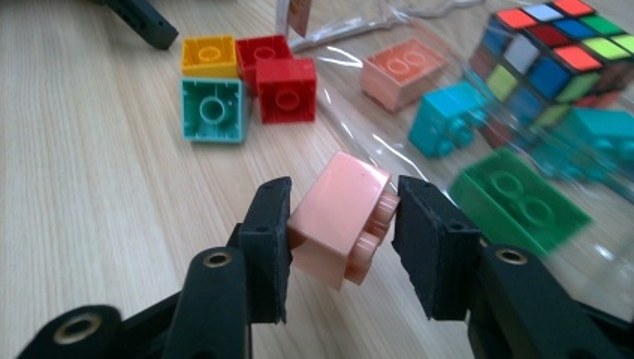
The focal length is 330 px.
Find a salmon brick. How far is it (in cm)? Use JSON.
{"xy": [404, 71], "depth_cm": 19.2}
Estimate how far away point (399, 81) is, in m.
0.185
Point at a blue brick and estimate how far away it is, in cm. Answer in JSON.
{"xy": [450, 114], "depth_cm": 15.8}
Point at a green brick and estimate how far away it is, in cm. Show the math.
Pixel: (518, 199)
Opposite edges: (489, 239), (541, 178)
Apparent size = sqrt((541 - 489)**2 + (239 - 178)**2) = 80 px
True size ~ 3.6 cm
Depth = focal length * true size / apparent size = 330 * 3.6 / 80 = 14.8 cm
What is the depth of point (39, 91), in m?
0.202
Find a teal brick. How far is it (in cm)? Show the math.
Pixel: (213, 109)
Opposite edges: (213, 78), (213, 141)
Apparent size = 141 - 78 = 63 px
True size ~ 3.2 cm
Depth = focal length * true size / apparent size = 330 * 3.2 / 63 = 16.8 cm
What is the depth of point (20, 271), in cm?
13.7
